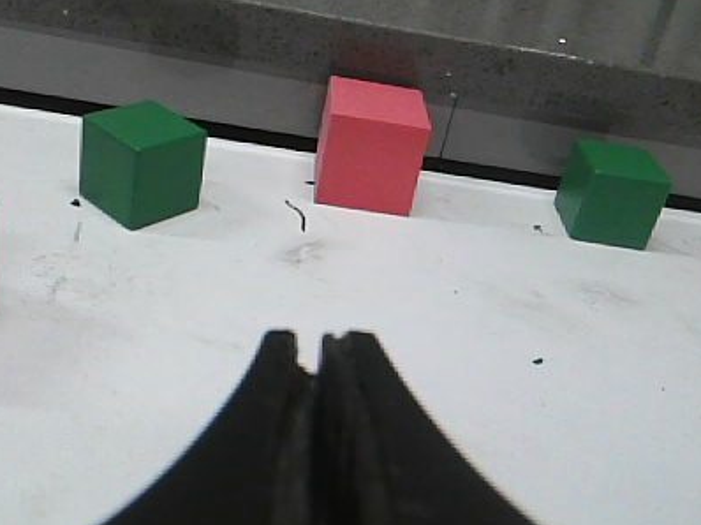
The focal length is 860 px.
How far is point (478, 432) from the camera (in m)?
0.370
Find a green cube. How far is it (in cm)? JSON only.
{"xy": [141, 152], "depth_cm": 43.7}
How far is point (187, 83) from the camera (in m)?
0.562
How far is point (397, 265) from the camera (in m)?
0.475
